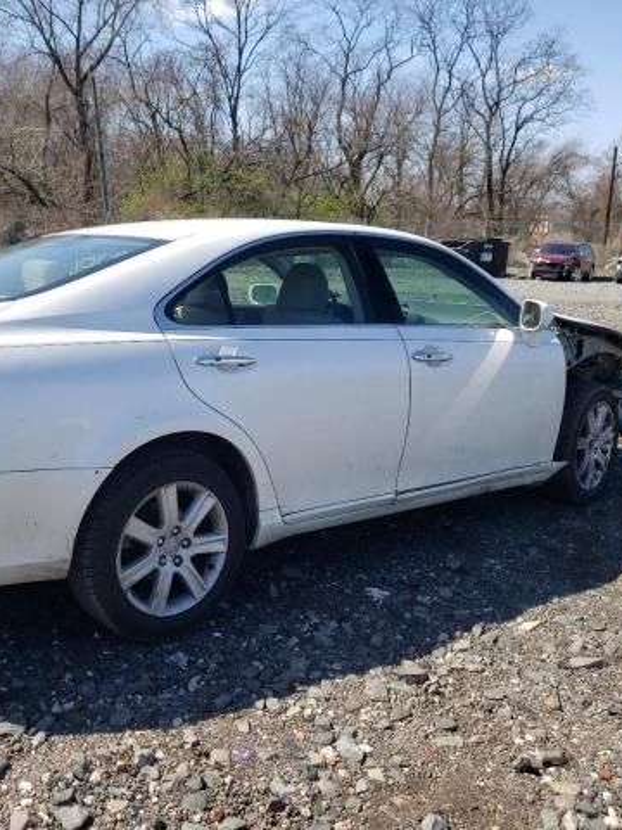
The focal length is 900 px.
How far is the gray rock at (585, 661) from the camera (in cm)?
329.5
